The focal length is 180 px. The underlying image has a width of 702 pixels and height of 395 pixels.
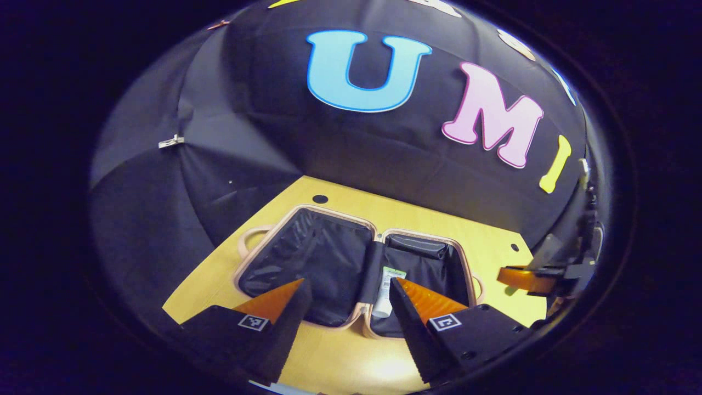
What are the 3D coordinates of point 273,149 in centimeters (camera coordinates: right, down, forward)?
(-30.4, -23.0, 62.5)

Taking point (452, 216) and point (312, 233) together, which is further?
point (452, 216)

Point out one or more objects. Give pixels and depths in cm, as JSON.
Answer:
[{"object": "suitcase", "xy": [329, 212], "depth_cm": 45.6}]

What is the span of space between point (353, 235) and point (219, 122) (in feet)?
2.121

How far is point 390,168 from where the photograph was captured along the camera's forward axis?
55.7cm

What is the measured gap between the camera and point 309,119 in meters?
0.488

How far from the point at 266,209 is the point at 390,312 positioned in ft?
1.573

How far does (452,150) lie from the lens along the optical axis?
16.95 inches

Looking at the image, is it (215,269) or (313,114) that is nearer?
(215,269)

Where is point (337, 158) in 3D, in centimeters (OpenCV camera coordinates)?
(-4.5, -16.5, 59.4)

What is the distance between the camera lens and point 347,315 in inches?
9.43

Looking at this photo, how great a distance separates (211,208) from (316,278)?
0.553m

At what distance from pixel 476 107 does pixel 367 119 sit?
31.1 cm

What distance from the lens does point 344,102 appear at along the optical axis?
1.326ft

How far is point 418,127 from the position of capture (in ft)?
1.357

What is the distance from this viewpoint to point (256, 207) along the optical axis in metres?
0.707

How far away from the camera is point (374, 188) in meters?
0.663

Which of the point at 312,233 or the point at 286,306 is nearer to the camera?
the point at 286,306
